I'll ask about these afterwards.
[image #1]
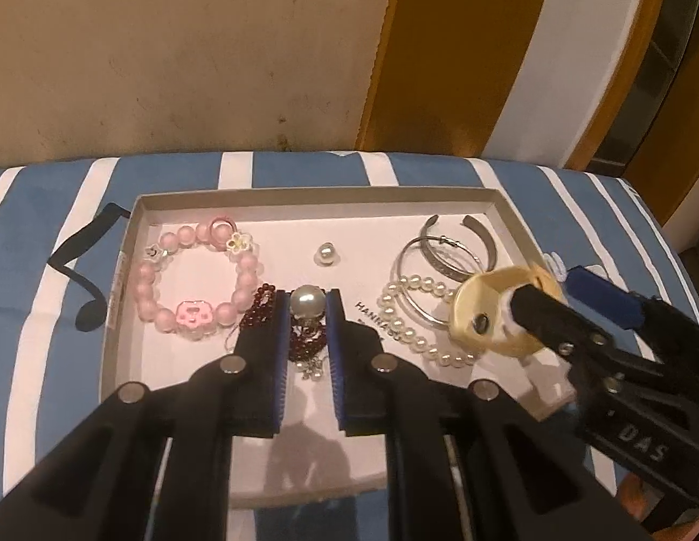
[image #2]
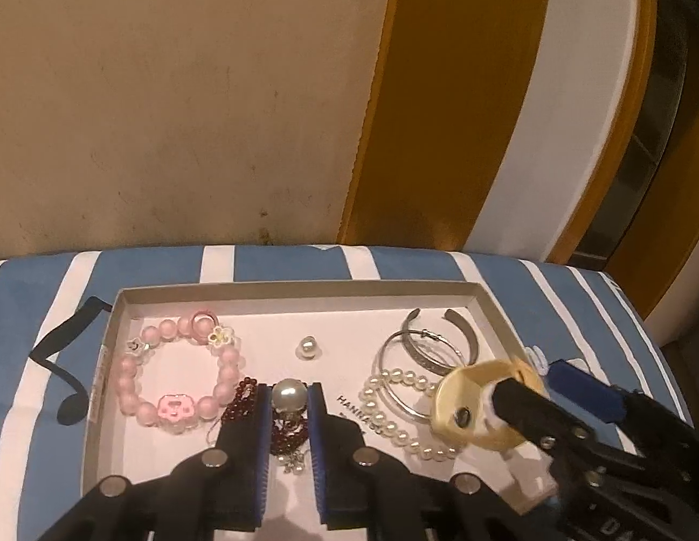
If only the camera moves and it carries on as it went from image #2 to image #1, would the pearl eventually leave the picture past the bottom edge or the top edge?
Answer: the top edge
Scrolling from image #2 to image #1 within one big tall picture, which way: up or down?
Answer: down
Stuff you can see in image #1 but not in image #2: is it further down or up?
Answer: down
